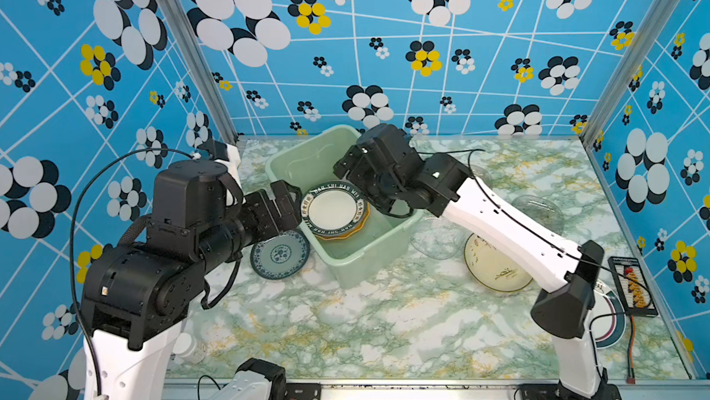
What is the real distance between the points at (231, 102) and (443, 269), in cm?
80.9
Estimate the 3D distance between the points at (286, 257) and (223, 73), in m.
0.56
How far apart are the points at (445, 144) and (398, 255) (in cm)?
42.9
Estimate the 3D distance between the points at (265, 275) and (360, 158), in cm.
46.0
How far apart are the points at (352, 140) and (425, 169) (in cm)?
46.9
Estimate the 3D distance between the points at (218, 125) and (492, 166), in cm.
88.1
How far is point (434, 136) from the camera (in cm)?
127.4
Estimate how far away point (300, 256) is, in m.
0.96
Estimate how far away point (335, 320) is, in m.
0.86
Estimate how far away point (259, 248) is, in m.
0.97
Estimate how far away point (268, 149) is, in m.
1.19
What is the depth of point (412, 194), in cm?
52.3
